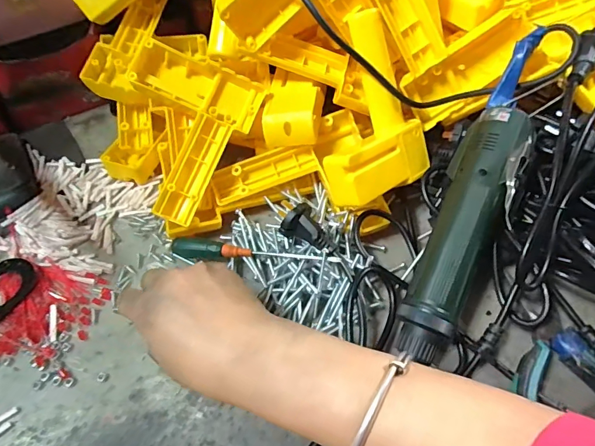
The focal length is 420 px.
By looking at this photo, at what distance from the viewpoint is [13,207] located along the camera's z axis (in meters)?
0.399

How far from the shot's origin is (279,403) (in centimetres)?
20.9

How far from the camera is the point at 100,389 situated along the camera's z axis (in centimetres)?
31.0

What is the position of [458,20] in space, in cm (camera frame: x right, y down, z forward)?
(14.3, -18.1, 37.7)

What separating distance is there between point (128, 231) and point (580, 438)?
0.362 meters

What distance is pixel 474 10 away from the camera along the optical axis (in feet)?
1.206

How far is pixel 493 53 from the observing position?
37.6 centimetres

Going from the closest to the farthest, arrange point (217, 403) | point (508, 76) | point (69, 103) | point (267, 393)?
point (267, 393) < point (217, 403) < point (508, 76) < point (69, 103)

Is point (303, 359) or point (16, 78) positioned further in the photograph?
point (16, 78)

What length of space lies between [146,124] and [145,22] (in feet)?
0.402

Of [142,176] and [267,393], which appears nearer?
[267,393]

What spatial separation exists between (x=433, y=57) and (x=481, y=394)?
0.283 m

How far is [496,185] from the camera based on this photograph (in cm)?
31.3

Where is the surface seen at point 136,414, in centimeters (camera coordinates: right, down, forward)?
(-11.7, 13.9, 30.1)

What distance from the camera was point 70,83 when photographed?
1.503 feet

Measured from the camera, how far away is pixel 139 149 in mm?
431

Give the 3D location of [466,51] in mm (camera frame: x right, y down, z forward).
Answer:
(147, -150, 370)

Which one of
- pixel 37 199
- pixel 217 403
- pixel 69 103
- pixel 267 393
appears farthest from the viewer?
pixel 69 103

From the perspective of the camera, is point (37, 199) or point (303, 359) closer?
point (303, 359)

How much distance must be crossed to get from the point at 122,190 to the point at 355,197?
0.799ft

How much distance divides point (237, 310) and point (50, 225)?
249 mm

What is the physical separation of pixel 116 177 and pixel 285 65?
0.207 m

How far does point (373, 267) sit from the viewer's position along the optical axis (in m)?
0.342
